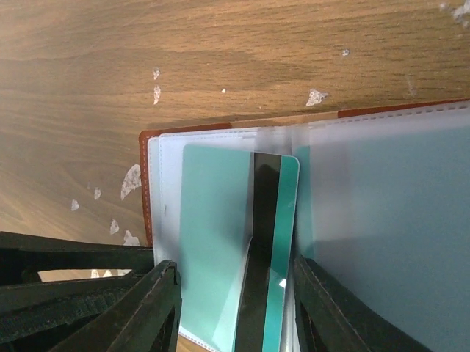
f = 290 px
How much up-down offset separates the teal credit card at column 239, row 194 from the TCP's approach line in the tool frame, in inches? Digits only. Use signs: + is up. 0.7
I need the approach-axis distance from the fingertips to the teal credit card at column 239, row 194. Measure in inches. Digits only. 0.9
